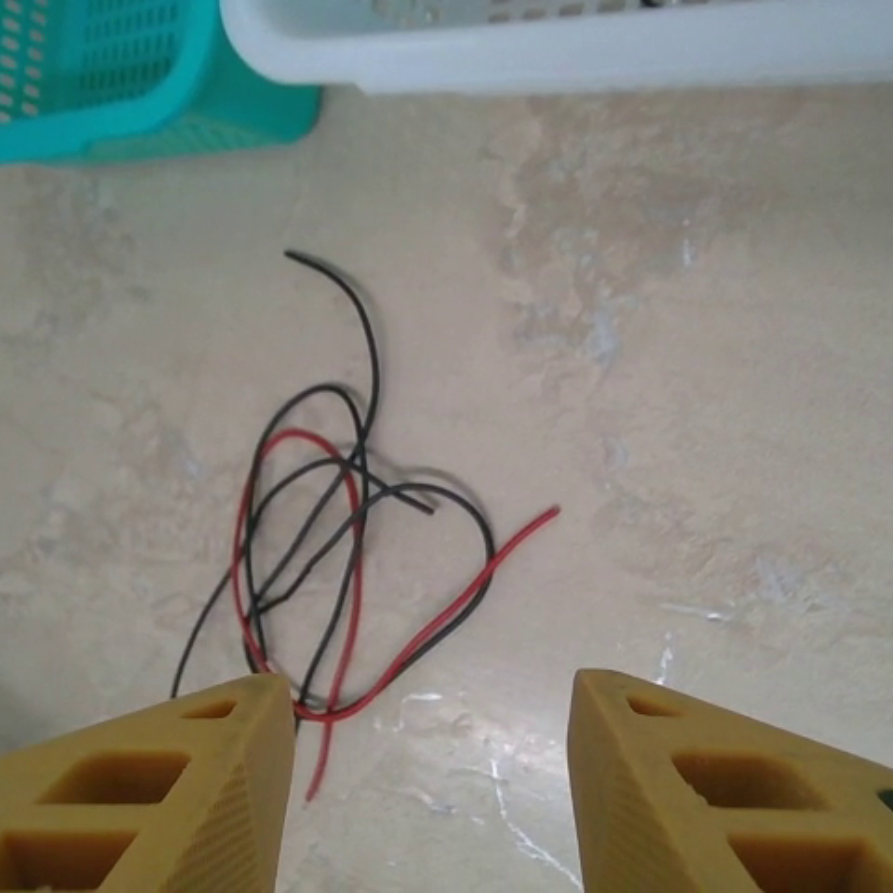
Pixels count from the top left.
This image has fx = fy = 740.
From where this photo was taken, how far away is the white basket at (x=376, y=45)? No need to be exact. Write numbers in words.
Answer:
twenty-one centimetres
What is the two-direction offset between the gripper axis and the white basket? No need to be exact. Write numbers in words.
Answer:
two centimetres left and eight centimetres up
